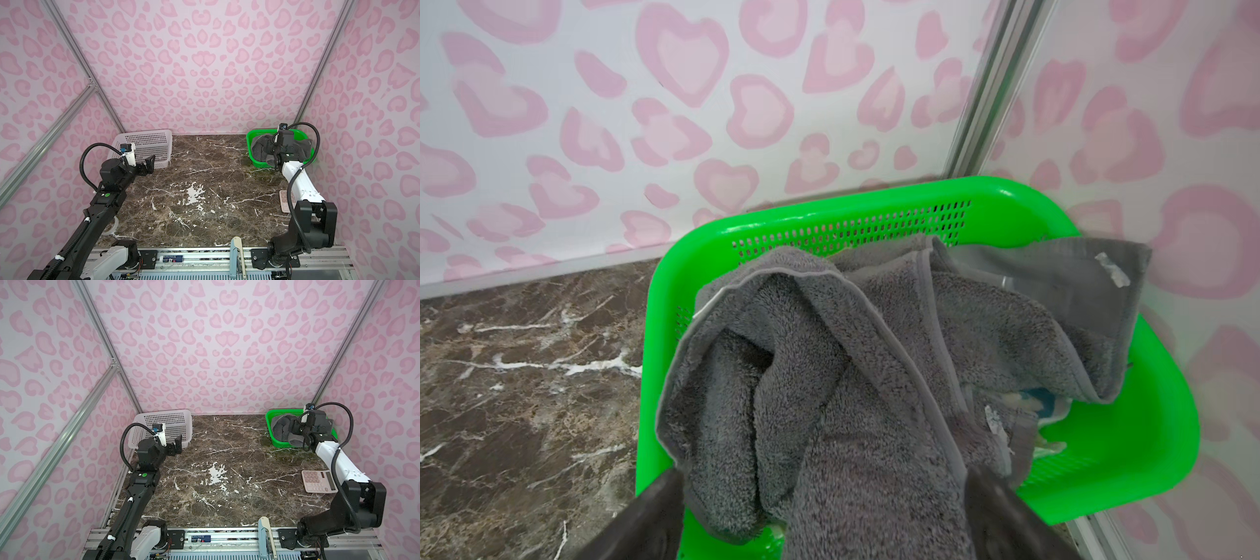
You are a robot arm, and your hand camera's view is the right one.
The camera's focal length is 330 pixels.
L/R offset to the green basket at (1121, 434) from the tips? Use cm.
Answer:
Right by 22 cm
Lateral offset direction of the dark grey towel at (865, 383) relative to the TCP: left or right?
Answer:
Right
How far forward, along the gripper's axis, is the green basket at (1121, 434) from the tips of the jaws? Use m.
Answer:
0.11 m
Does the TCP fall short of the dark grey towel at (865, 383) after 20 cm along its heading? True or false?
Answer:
False
